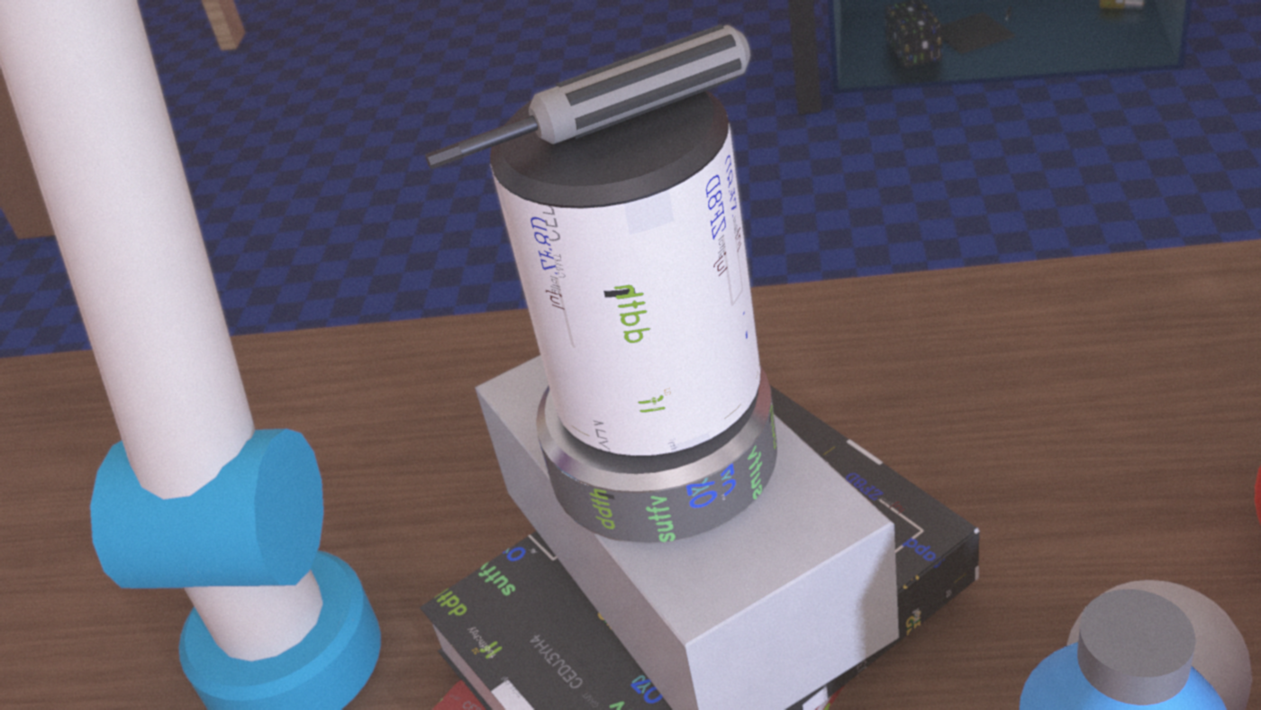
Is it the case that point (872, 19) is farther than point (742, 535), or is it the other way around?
point (872, 19)

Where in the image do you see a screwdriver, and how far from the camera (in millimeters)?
(619, 91), 387 millimeters

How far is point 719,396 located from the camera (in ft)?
1.412

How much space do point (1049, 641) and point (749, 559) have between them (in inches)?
6.24

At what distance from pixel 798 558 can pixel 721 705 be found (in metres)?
0.059

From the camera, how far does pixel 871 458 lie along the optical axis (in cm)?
56.5

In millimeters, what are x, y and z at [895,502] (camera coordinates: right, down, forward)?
(110, 61, 543)

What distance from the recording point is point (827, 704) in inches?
20.54

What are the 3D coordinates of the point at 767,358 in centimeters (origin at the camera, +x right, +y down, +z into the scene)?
(7.2, 0.2, 68.7)

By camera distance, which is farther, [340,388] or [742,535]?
[340,388]

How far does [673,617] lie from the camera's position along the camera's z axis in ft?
1.424

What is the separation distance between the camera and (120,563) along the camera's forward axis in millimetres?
496

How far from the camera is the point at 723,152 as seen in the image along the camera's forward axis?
0.388m

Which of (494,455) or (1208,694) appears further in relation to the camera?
(494,455)

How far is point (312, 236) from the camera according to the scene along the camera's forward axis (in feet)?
7.082

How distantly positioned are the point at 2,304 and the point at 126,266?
75.04 inches

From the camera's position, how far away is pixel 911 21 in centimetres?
223.4

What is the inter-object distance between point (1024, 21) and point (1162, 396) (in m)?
1.848
